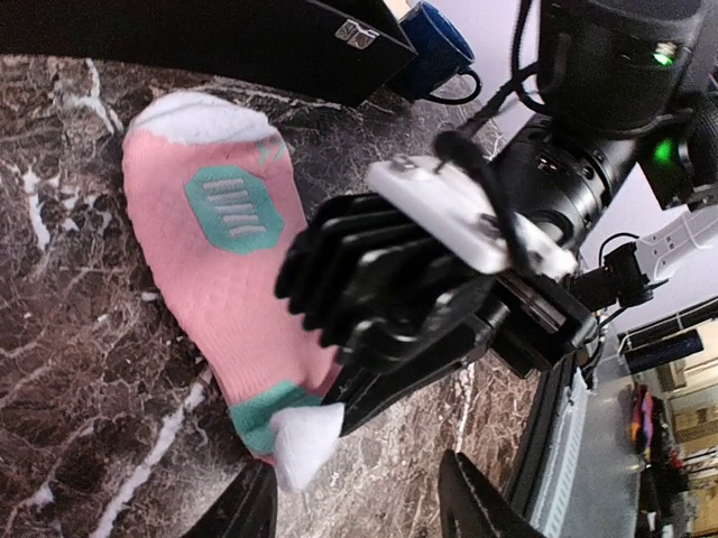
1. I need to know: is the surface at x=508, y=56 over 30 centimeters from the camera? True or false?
True.
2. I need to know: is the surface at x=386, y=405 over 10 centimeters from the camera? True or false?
True.
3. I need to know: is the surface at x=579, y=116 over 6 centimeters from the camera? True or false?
True.
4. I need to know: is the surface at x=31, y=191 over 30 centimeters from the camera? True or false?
False.
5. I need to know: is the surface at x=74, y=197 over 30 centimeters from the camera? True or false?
False.
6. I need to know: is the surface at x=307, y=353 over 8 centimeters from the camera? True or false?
True.
